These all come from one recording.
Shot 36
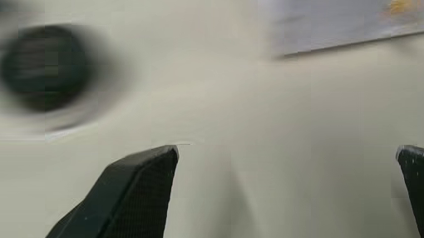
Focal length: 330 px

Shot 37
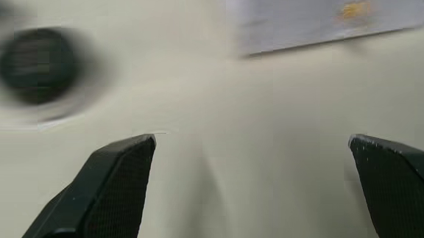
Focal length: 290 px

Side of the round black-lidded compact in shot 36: left.
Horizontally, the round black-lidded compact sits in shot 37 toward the left.
